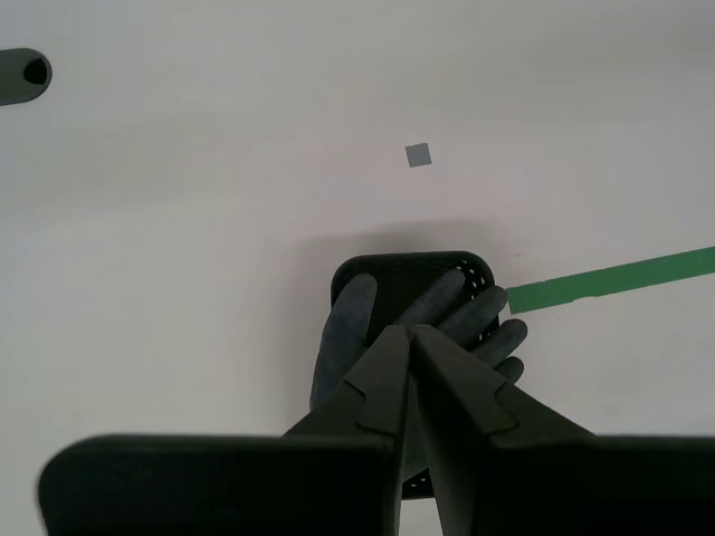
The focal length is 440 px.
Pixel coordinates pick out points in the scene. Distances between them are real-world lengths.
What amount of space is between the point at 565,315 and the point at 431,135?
20.8cm

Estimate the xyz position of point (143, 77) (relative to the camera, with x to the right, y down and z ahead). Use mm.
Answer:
(-209, -185, 417)

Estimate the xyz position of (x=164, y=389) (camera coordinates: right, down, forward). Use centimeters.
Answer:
(-16.6, 10.2, 36.9)

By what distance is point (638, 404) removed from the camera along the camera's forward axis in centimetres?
36.2

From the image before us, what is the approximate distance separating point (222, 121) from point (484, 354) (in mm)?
319

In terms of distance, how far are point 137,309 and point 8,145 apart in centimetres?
20.5

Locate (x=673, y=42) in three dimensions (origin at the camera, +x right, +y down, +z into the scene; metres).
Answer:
(0.325, -0.236, 0.451)

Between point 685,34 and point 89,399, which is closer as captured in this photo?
point 89,399

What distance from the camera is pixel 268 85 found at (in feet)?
1.408

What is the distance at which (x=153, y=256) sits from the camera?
1.286 feet

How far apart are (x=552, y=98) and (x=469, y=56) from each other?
9.4cm

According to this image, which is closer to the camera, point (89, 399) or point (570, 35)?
point (89, 399)

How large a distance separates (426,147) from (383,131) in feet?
0.146

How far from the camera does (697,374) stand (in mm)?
369

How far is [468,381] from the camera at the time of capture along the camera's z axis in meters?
0.072

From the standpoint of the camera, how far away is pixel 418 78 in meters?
0.440

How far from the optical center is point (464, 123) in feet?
1.406

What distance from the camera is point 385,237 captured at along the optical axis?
401 mm

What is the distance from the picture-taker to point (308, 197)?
0.408 metres

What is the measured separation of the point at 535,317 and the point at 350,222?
7.28 inches
